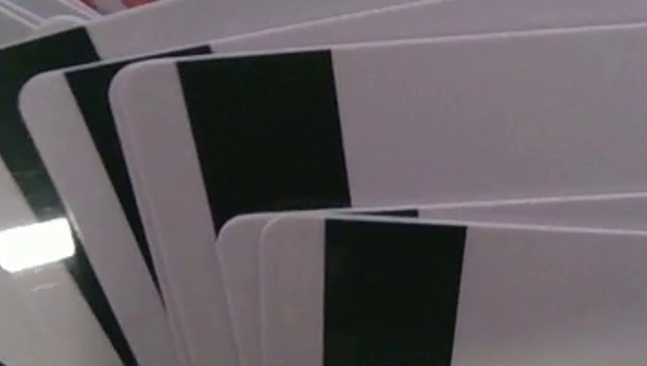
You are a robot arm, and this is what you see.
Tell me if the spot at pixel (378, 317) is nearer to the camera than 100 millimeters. yes
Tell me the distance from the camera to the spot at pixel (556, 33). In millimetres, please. The camera is 66 millimeters from the spot at pixel (556, 33).
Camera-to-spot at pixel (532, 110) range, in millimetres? Depth: 67 millimeters.
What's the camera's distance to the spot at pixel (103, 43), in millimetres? I'd estimate 72 millimeters.
